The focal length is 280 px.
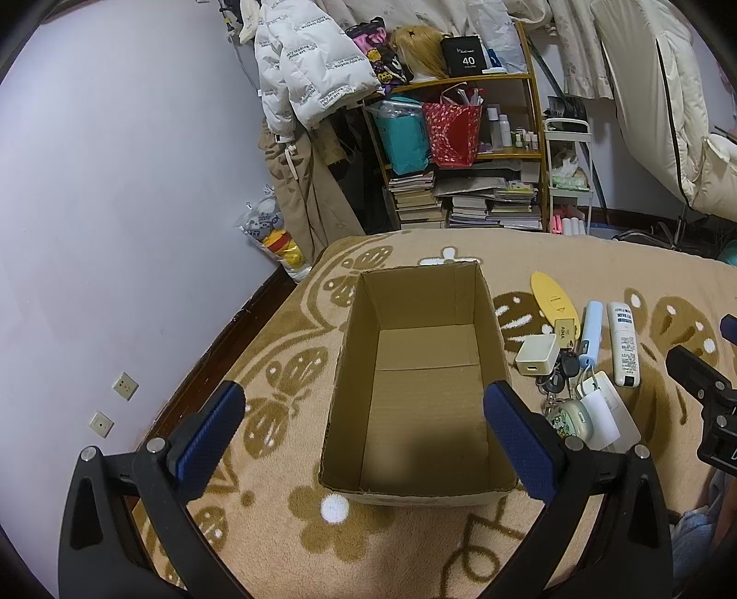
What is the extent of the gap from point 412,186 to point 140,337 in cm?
127.4

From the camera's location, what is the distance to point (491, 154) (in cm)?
93.2

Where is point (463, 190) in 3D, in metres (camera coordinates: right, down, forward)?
(0.414, -0.464, 1.082)

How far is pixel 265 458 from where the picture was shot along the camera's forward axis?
319mm

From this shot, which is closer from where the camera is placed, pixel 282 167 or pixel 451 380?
pixel 451 380

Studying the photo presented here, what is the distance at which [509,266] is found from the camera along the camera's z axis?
0.451 m

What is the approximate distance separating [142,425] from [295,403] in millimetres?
1015

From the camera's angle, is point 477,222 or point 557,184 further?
point 477,222

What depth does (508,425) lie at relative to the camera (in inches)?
3.19

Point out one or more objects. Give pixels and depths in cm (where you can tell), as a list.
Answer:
- square white charger (535,354): 28.8 cm
- fleecy tan blanket (277,507): 26.1 cm
- pale blue power bank (590,334): 28.2 cm
- long white remote control (623,343)
- open corrugated cardboard box (417,496)

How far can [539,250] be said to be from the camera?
1.510ft

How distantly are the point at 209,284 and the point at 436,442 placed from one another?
3.808ft

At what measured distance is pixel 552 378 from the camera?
278 mm

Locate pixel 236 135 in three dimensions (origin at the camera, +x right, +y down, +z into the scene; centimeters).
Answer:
(-61.6, -79.9, 110.2)

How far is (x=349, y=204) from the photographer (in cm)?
121.1

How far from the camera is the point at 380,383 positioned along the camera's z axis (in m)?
0.354

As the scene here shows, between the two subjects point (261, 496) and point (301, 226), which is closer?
point (261, 496)

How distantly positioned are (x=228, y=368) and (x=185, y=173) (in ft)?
2.945
